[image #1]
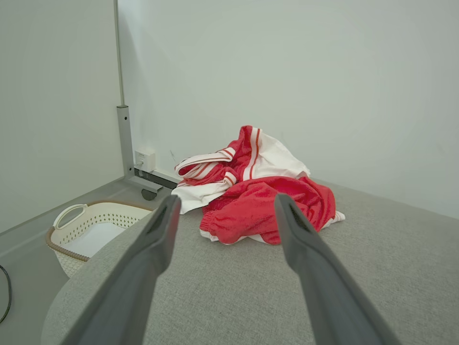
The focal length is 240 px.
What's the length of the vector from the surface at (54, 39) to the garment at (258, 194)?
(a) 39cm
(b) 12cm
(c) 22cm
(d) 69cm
(d) 69cm
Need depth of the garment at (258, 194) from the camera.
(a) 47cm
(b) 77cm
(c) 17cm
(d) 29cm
(d) 29cm
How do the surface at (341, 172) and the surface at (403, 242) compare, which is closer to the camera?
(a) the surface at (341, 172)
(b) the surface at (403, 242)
(b) the surface at (403, 242)
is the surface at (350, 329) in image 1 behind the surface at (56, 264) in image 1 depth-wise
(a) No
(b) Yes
(a) No
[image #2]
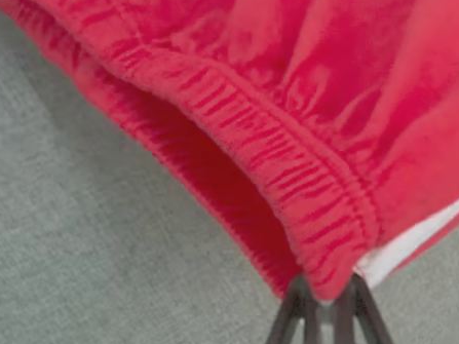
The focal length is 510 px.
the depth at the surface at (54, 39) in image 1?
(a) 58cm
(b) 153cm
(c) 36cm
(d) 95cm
(a) 58cm
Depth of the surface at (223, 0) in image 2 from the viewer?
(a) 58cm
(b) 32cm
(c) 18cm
(c) 18cm
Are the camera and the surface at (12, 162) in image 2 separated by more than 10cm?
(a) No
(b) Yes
(b) Yes
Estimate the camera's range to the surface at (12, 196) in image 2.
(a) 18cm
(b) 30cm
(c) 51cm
(a) 18cm
